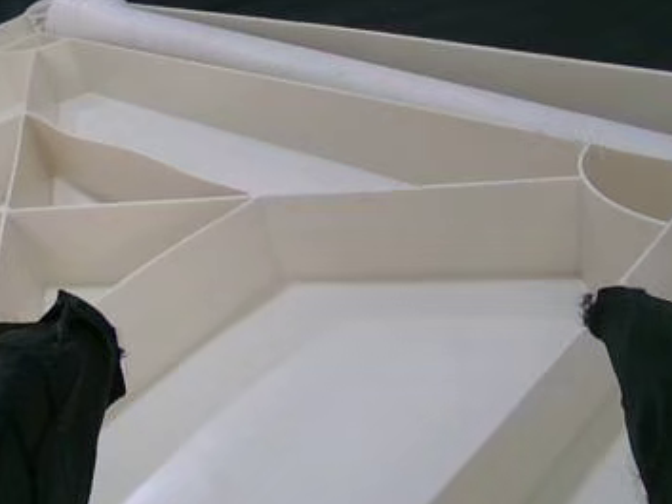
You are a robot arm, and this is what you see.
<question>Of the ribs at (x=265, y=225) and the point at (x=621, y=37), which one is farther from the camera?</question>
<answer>the point at (x=621, y=37)</answer>
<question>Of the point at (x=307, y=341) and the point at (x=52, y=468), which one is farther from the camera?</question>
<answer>the point at (x=307, y=341)</answer>
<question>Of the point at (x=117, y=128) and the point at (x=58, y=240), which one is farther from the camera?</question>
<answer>the point at (x=117, y=128)</answer>
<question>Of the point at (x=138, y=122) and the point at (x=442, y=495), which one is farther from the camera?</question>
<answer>the point at (x=138, y=122)</answer>
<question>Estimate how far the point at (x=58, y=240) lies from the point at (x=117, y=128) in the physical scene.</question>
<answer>about 15.0 centimetres</answer>
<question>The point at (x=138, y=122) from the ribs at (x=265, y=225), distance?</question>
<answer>about 17.5 centimetres</answer>
